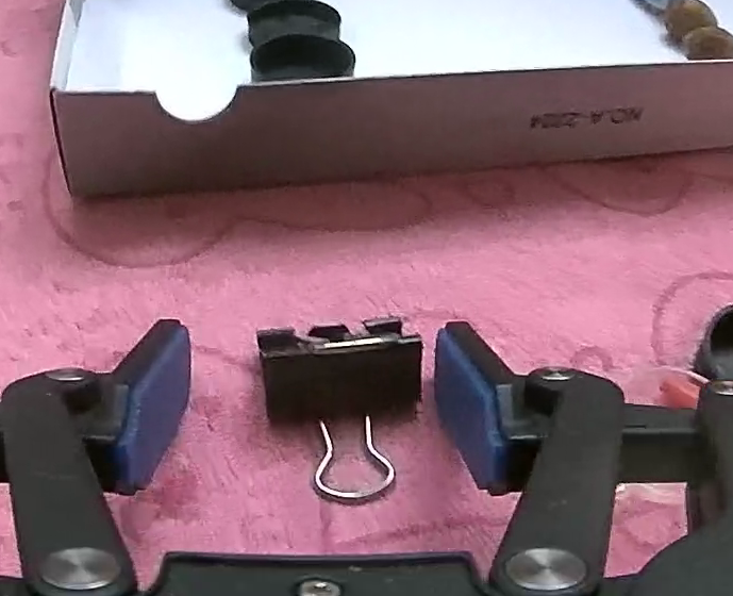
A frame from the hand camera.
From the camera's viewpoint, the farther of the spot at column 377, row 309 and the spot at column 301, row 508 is the spot at column 377, row 309.
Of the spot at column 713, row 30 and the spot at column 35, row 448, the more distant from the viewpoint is the spot at column 713, row 30.
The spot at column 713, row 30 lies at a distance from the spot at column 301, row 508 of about 23.8 centimetres.
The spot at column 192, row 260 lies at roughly 20.1 centimetres from the camera.
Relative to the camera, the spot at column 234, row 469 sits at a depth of 16.1 centimetres.
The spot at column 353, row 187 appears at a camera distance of 22.3 centimetres.
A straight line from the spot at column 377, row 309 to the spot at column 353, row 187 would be 4.5 centimetres long.
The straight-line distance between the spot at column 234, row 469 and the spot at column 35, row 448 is 7.9 centimetres.
